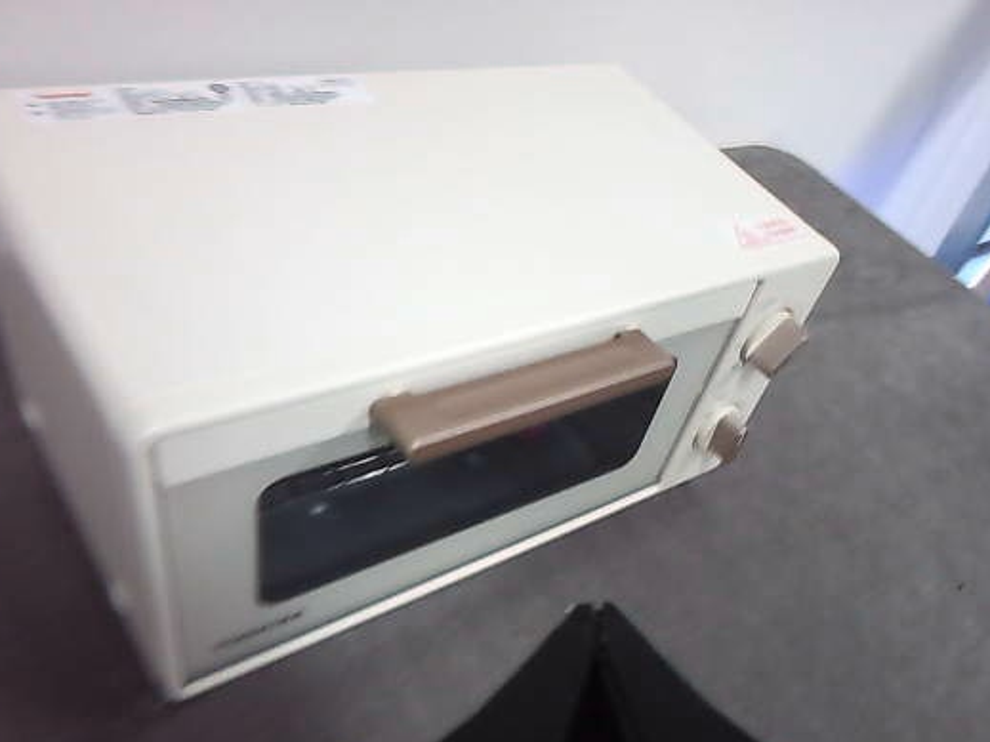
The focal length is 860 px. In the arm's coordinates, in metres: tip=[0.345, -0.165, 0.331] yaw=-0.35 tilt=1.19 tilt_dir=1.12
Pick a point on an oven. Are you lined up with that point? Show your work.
Oven: at (411, 325)
Where the gripper would land if it went straight down: below the picture
Gap right in the picture ≈ -0.050 m
Gap up in the picture ≈ 0.209 m
Picture right, in the arm's axes = (cos(yaw), sin(yaw)) = (cos(-0.35), sin(-0.35)) = (0.939, -0.343)
Picture up, in the arm's axes = (-sin(yaw), cos(yaw)) = (0.343, 0.939)
Move = gap right × picture right + gap up × picture up = -0.050 × (0.939, -0.343) + 0.209 × (0.343, 0.939) = (0.025, 0.213) m
New position = tip + move = (0.345, -0.165) + (0.025, 0.213) = (0.370, 0.048) m
Length of the move = √(0.025² + 0.213²) = 0.214 m
Lined up (within 0.02 m)? 0.214 ≥ 0.02, so no
